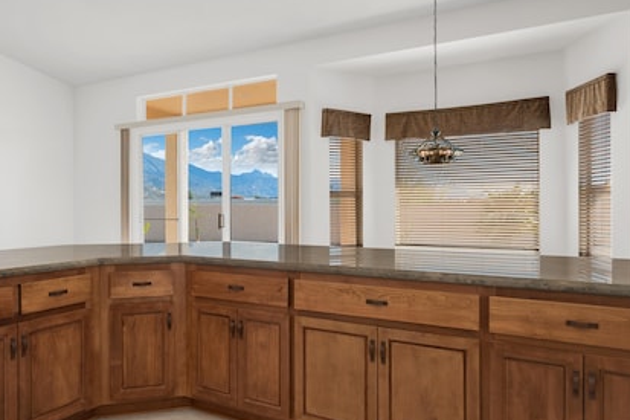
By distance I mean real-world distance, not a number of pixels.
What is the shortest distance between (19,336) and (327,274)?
1.42m

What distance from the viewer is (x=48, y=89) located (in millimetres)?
6716

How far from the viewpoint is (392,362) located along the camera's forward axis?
2.06m

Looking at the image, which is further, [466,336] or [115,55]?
[115,55]

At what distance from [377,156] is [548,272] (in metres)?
3.94

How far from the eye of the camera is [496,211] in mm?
5274

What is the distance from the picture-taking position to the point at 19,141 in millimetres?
6394

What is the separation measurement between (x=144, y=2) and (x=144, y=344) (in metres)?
3.62

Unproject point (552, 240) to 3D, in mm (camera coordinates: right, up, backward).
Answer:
(2432, -313, -4977)

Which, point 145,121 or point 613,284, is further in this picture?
point 145,121

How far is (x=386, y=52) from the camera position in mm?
4801

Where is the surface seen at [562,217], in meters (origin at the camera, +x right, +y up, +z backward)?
(2.52, -0.08, -4.96)

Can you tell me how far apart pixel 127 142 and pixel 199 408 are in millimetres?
4787

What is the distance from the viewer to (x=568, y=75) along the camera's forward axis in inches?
188

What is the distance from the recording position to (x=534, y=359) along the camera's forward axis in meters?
1.80

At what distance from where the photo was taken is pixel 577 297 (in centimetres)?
173

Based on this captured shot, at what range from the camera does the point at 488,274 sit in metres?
1.87

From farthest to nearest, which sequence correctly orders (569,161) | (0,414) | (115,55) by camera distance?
1. (115,55)
2. (569,161)
3. (0,414)

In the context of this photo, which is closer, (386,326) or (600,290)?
(600,290)

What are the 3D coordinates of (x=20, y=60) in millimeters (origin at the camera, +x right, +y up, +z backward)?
(-4048, 2052, -6288)

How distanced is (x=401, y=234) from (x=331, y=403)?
3666 mm

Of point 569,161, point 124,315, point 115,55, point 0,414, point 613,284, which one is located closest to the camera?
point 613,284

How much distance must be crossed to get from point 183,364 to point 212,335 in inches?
10.5
